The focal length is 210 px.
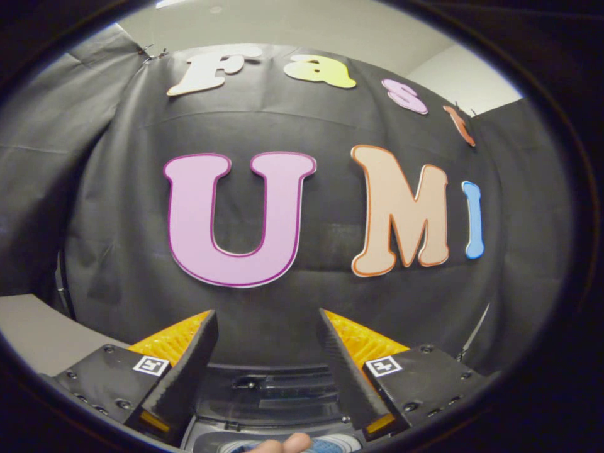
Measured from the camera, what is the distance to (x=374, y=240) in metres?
0.382

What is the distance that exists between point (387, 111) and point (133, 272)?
0.760 metres

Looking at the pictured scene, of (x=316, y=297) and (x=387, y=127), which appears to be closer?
(x=316, y=297)

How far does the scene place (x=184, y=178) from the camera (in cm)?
33.4

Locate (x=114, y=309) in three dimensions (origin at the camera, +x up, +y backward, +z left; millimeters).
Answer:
(-209, -274, 408)

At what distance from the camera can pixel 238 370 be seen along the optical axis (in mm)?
178

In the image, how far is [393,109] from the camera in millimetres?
461

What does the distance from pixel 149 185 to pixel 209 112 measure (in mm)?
229

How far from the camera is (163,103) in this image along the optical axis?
34.8cm

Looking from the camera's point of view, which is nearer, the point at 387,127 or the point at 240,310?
the point at 240,310

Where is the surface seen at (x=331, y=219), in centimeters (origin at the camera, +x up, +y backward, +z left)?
(1.4, -37.6, -5.5)

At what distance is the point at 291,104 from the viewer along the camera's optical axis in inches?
15.76

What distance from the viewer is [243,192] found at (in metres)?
0.355

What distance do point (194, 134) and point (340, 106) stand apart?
353 millimetres

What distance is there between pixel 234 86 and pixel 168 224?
41.9 cm

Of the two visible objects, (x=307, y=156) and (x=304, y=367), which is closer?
(x=304, y=367)

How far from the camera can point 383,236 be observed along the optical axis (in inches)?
15.17

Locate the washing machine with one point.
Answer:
(270, 393)
